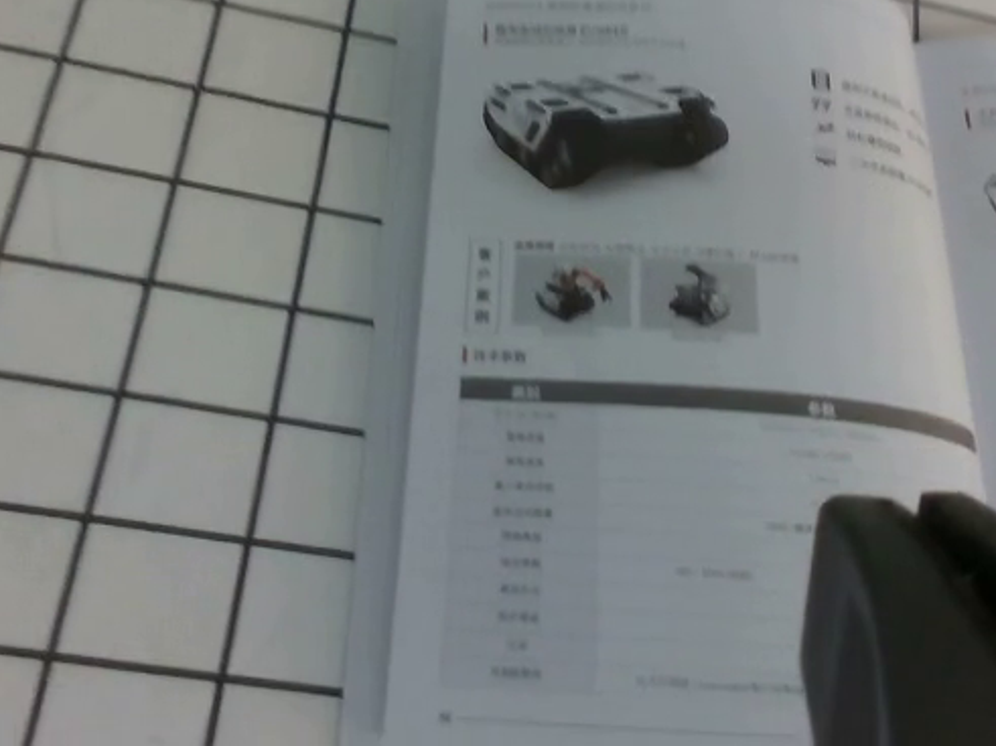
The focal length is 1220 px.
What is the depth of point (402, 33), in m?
0.470
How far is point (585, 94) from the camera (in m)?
0.458
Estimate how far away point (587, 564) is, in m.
0.376
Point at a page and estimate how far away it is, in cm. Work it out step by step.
Position in the image: (688, 319)
Edge pixels: (419, 340), (965, 387)
Size in the image = sqrt((965 - 419)^2 + (387 - 340)^2) = 548 px
Real size: about 19.3 cm
Depth = focal length * real size / size in the image = 1220 * 19.3 / 548 = 43.0 cm
